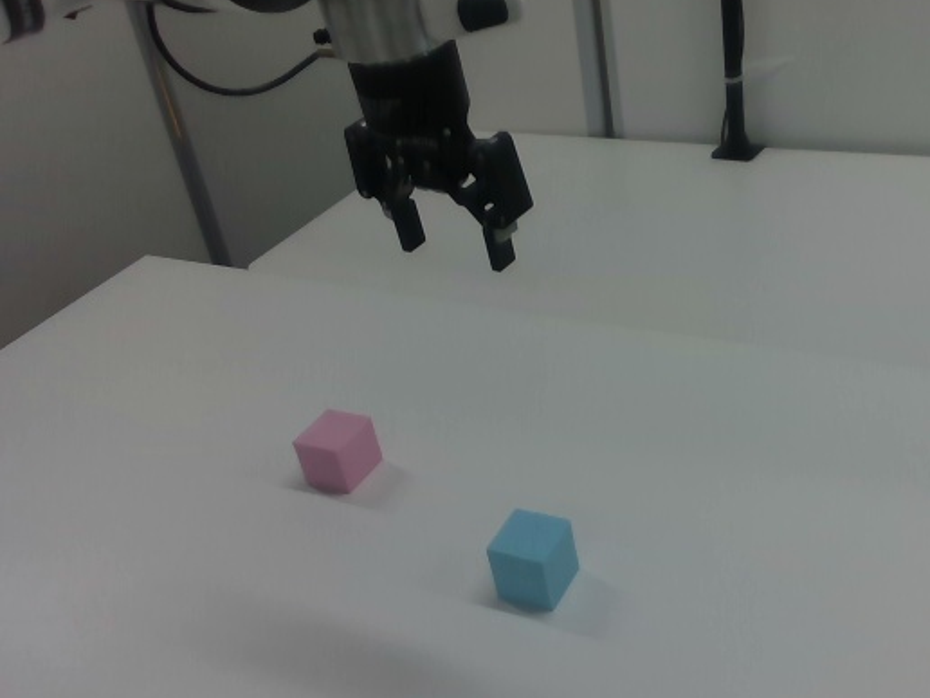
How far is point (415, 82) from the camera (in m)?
0.723
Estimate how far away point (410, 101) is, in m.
0.729
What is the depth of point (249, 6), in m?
0.620
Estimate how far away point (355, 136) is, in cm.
80.7
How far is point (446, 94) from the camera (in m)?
0.739
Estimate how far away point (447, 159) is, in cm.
76.6
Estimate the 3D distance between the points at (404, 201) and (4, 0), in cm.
30.6
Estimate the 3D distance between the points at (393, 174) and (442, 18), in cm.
13.5
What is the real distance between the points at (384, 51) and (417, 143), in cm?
8.5
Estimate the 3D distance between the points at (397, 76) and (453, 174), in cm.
8.2
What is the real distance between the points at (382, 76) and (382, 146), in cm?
8.5
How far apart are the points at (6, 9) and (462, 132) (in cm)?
28.3
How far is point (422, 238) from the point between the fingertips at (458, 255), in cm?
4.4
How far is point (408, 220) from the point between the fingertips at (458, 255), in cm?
5.0
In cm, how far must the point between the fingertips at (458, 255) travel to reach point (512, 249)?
5.6
